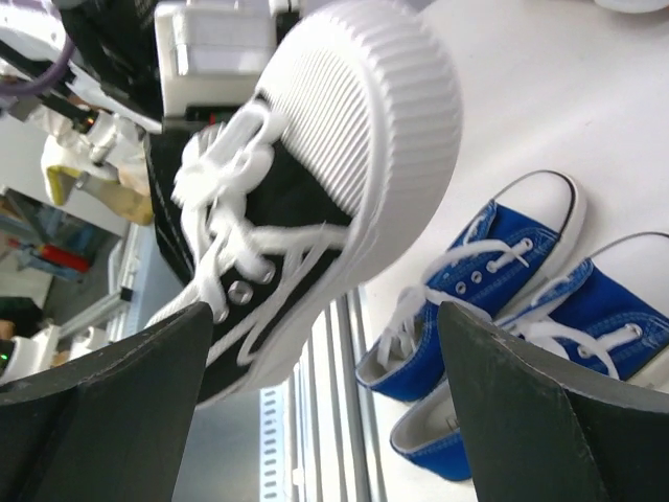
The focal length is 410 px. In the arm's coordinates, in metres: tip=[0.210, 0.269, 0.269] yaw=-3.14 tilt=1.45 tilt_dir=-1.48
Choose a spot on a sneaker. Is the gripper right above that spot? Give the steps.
Sneaker: pixel (521, 237)
Where the gripper would land: (514, 414)
Offset right in the picture: about 0.046 m
Offset up in the picture: about 0.124 m
Picture right, in the arm's axes = (cos(yaw), sin(yaw)) = (cos(-3.14), sin(-3.14)) = (-1.000, -0.002)
Picture up, in the arm's axes = (-sin(yaw), cos(yaw)) = (0.002, -1.000)
Move = offset right * picture right + offset up * picture up = 0.046 * (-1.000, -0.002) + 0.124 * (0.002, -1.000) = (-0.046, -0.124) m
New position = tip + move = (0.210, 0.269) + (-0.046, -0.124) = (0.164, 0.145) m
Distance to move = sqrt((-0.046)^2 + (-0.124)^2) = 0.132 m
Lined up (within 0.02 m)? 0.132 >= 0.02, so no
